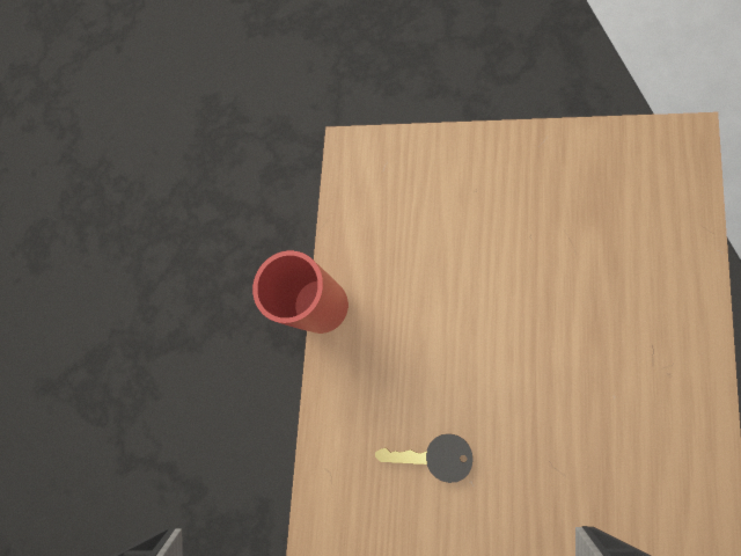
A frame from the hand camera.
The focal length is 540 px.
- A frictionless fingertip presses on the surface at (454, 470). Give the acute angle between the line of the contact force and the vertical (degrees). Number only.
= 0
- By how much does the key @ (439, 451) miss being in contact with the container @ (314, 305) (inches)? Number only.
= 2.9
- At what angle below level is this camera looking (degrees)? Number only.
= 73
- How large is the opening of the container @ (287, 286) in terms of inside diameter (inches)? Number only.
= 1.3
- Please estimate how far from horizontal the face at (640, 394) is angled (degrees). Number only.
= 0
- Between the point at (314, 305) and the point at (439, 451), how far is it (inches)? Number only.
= 4.3
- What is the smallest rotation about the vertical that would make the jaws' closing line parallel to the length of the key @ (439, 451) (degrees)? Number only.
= 7
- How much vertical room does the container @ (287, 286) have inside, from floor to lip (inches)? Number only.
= 2.2
